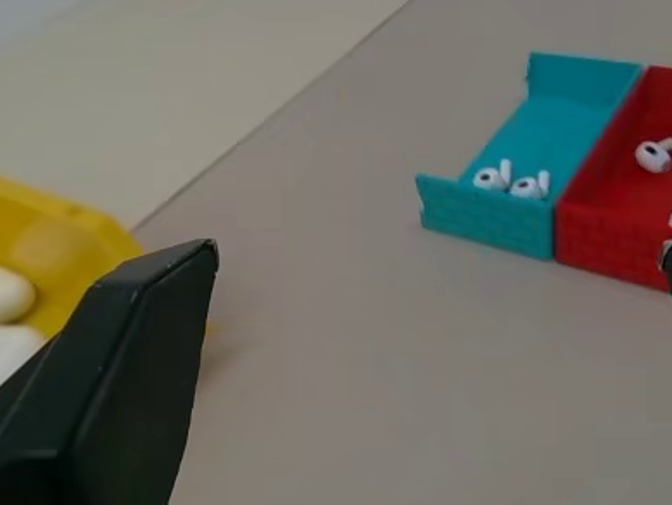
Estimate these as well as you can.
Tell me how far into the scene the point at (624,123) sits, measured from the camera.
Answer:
0.348 metres
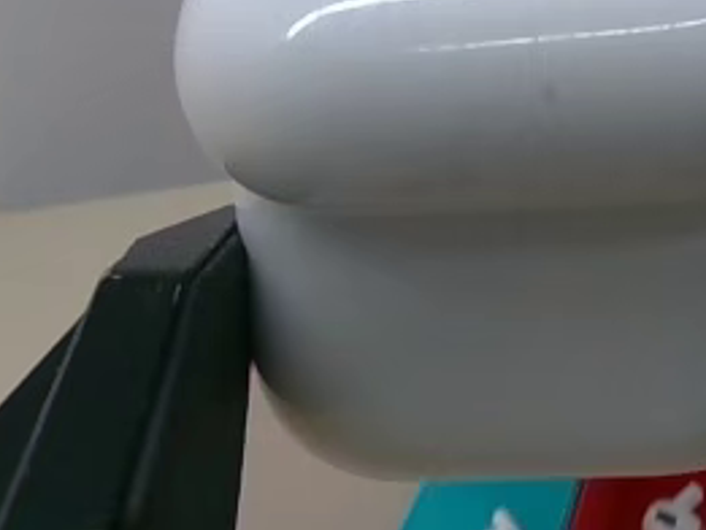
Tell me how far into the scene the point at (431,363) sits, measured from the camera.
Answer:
0.092 metres
